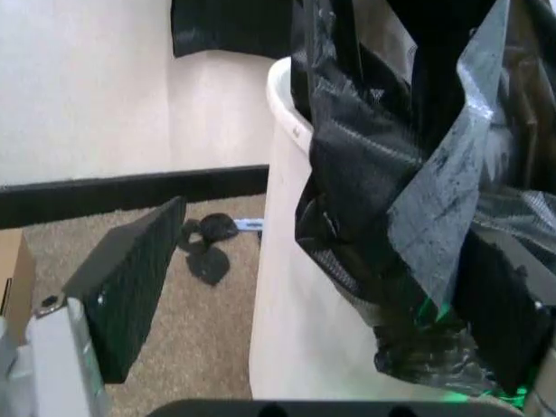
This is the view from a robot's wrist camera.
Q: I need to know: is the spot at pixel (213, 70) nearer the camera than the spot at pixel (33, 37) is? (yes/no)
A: no
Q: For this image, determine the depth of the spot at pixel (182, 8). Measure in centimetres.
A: 37.8 centimeters from the camera.
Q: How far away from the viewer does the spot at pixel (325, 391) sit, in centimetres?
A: 23.3 centimeters or so.
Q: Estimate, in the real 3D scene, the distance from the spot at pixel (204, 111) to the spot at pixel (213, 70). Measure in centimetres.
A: Straight line: 5.3 centimeters.
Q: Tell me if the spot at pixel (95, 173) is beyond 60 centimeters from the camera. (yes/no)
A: no
